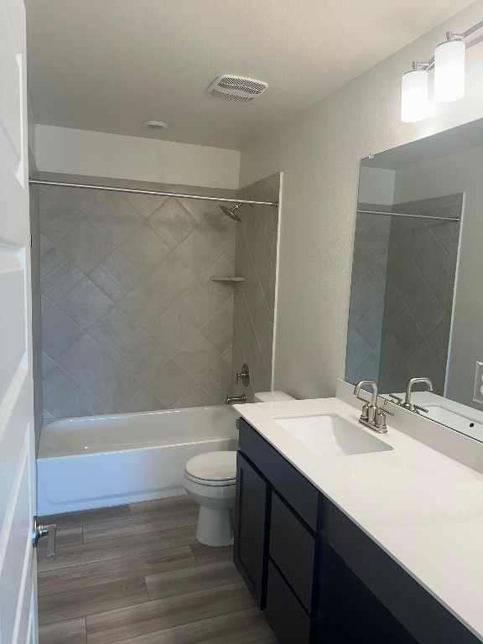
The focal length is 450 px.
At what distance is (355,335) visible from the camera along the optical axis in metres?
2.20

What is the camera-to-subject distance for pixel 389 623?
4.88 ft

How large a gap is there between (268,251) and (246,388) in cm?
109

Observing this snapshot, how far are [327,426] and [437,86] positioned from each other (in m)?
1.40

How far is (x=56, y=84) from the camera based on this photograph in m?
2.35

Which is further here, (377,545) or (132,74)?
(132,74)

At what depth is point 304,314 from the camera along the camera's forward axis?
262cm

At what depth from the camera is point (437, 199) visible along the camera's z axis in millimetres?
1740

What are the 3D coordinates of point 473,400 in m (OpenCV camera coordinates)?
(0.81, 0.27, 1.57)

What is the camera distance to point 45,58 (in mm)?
2061

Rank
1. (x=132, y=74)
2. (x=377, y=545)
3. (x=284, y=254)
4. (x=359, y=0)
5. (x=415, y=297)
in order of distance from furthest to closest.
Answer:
1. (x=284, y=254)
2. (x=132, y=74)
3. (x=415, y=297)
4. (x=359, y=0)
5. (x=377, y=545)

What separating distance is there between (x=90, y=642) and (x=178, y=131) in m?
2.94

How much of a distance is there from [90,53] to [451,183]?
1639mm

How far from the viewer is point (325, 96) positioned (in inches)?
93.0

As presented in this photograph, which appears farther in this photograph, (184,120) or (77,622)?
(184,120)

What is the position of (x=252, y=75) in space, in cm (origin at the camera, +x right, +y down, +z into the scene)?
(5, -119, 216)

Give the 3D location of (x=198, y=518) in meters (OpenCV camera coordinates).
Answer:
(-0.26, 1.17, 2.67)

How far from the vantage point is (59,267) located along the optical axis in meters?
3.25

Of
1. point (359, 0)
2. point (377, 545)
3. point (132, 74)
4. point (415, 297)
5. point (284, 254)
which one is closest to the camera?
point (377, 545)

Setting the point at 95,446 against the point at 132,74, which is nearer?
the point at 132,74

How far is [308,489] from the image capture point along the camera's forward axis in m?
1.46

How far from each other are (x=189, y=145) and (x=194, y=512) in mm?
2643

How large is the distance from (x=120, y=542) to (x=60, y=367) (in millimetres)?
1408
